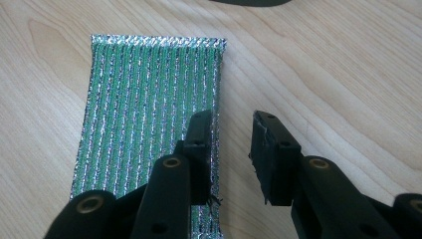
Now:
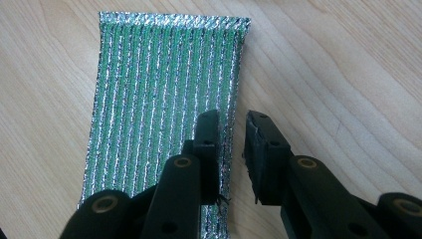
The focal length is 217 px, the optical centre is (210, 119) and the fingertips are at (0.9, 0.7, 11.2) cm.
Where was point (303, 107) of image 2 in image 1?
[276, 110]
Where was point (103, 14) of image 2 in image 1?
[94, 37]
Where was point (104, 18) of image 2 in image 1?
[95, 40]
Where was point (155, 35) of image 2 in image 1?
[145, 53]
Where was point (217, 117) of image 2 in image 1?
[209, 117]
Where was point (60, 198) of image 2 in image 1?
[37, 221]
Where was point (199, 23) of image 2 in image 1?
[183, 43]
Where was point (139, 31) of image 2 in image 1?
[130, 50]
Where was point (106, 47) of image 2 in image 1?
[98, 63]
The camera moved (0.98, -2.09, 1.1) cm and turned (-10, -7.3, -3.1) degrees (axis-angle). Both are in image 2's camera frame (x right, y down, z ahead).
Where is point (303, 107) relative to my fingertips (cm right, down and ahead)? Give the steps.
Match in image 1: (276, 110)
Lens distortion: small
Without the rotation = (276, 110) rotated by (10, 7.3, 3.1) degrees = (311, 75)
Disparity in y = 75 - 107 = -32 px
Pixels from centre = 75 - 119 = -44 px
Depth = (focal length * move down - pixels from centre * move ahead) / disparity = (217 * (-2.09) - (-44) * 1.1) / (-32) = (-453.53 - (-48.4)) / (-32) = -405.13 / (-32) = 12.7 cm
Right of the camera = (x - centre x) * depth / focal length = (303 - 210) * 12.7 / 217 = 5.4 cm
Down from the camera = (y - centre y) * depth / focal length = (107 - 119) * 12.7 / 217 = -0.7 cm
Offset = (right, down, depth) - fingertips = (5.4, -0.7, 12.7) - (0.9, 0.7, 11.2) = (4.5, -1.4, 1.5) cm
Would closing now pinch that exact spot? no
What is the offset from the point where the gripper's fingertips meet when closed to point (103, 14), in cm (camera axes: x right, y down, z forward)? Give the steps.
Match in image 1: (94, 37)
Lens distortion: small
Without the rotation = (94, 37) rotated by (10, 7.3, 3.1) degrees = (125, -9)
Disparity in y = -9 - 14 = -23 px
Pixels from centre = -9 - 119 = -128 px
Depth = (focal length * move down - pixels from centre * move ahead) / disparity = (217 * (-2.09) - (-128) * 1.1) / (-23) = (-453.53 - (-140.8)) / (-23) = -312.73 / (-23) = 13.6 cm
Right of the camera = (x - centre x) * depth / focal length = (103 - 210) * 13.6 / 217 = -6.7 cm
Down from the camera = (y - centre y) * depth / focal length = (14 - 119) * 13.6 / 217 = -6.6 cm
Offset = (right, down, depth) - fingertips = (-6.7, -6.6, 13.6) - (0.9, 0.7, 11.2) = (-7.6, -7.3, 2.4) cm
Would closing now pinch that exact spot? no
